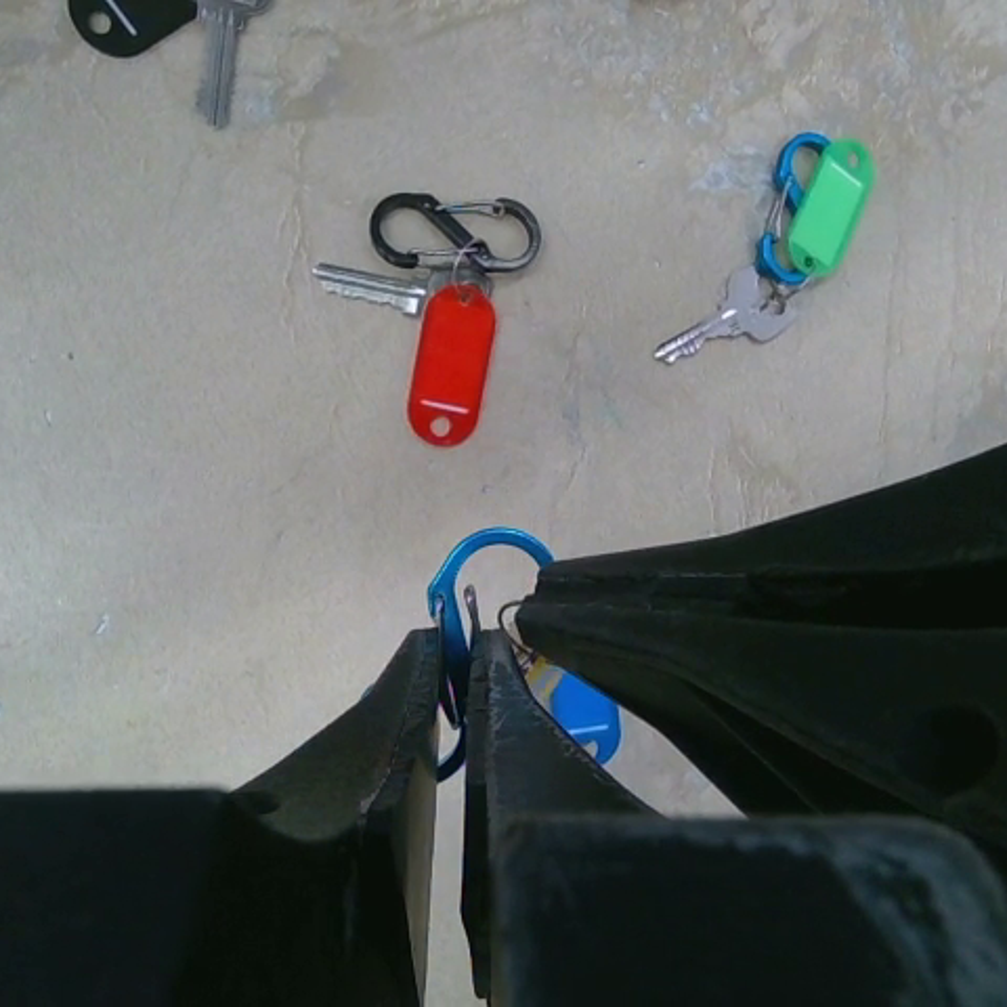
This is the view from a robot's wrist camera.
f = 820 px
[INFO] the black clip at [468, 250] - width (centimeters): 2
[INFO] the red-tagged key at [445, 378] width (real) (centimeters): 2
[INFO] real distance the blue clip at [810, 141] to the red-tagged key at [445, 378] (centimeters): 15
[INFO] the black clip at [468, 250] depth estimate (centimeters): 24
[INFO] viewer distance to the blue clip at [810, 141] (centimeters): 27
